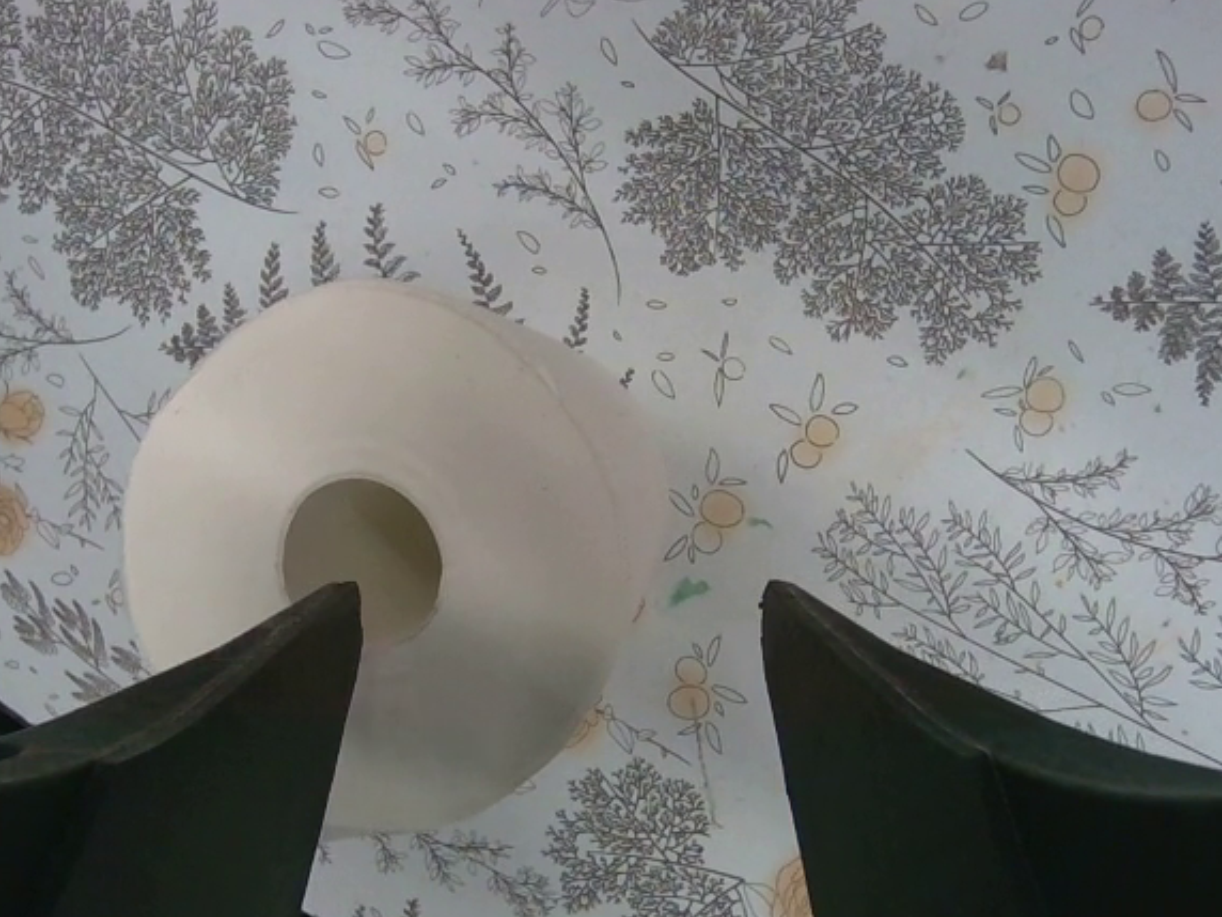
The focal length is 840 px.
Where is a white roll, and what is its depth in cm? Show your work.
Location: (383, 434)
Opposite edges: (211, 356), (582, 713)
Apparent span = √((582 − 211)² + (713 − 356)²) = 515 px
True span ≈ 10.2 cm
Distance = focal length × true span / apparent span = 840 × 10.2 / 515 = 16.6 cm
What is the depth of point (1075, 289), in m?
0.23
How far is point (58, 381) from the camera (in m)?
0.29
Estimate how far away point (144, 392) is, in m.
0.28
